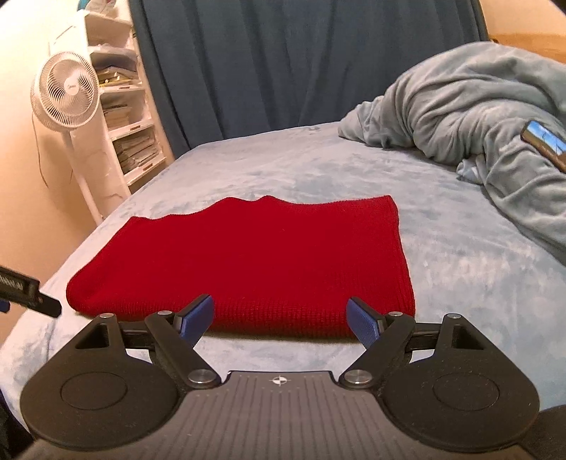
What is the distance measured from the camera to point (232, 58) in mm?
1182

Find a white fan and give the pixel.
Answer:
(65,92)

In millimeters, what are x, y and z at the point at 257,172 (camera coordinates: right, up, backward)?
(-72, 203, -806)

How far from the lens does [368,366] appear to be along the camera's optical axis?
0.203ft

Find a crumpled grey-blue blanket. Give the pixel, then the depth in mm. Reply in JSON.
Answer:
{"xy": [460, 105], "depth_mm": 466}

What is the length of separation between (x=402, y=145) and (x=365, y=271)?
0.68 meters

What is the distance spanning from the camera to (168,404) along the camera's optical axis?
45 millimetres

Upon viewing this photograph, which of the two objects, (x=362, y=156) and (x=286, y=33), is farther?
(x=286, y=33)

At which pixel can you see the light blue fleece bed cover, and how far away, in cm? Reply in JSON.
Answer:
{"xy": [460, 265], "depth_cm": 29.9}

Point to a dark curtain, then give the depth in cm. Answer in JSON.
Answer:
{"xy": [283, 63], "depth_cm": 123.3}

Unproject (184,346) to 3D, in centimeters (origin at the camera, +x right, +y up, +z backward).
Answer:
(-2.9, -3.3, -7.1)

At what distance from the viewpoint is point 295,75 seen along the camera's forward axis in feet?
4.12

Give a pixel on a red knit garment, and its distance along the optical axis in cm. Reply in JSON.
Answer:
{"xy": [261, 255], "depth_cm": 36.6}

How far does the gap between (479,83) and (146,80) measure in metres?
1.64

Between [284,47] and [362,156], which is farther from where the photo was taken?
[284,47]

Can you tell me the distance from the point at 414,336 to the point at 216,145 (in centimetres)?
142.5

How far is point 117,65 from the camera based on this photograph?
1.04 metres

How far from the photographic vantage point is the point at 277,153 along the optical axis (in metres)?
0.99

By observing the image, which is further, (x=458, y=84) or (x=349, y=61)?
(x=349, y=61)

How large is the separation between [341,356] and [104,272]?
15.28 inches

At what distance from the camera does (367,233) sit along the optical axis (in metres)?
0.36

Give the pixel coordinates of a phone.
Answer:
(546,143)

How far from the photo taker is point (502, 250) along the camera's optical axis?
29.2cm
